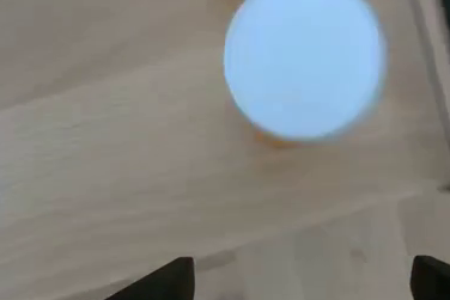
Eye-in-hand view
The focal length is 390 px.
To aim directly at the white cap at (304, 55), the end effector must shift, in its own camera frame, up.
The forward offset of the white cap at (304, 55) from the gripper's fingertips along the tool axis is 18mm.
